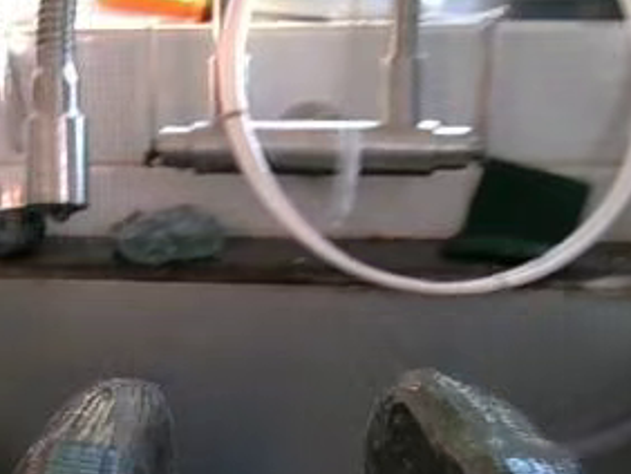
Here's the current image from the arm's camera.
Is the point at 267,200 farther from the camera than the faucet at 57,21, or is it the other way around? the point at 267,200
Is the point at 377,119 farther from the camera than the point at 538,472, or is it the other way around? the point at 377,119
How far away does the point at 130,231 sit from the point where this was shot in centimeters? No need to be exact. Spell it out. fifty-three centimetres
